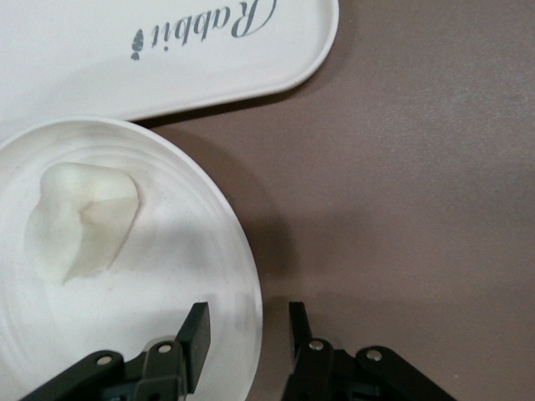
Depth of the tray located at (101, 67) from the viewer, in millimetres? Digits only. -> 189
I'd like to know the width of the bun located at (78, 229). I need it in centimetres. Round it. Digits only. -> 6
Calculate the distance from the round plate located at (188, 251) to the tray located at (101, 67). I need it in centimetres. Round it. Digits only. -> 12
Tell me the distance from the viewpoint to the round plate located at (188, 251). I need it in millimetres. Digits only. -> 183
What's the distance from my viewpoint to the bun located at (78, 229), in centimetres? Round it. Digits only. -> 18
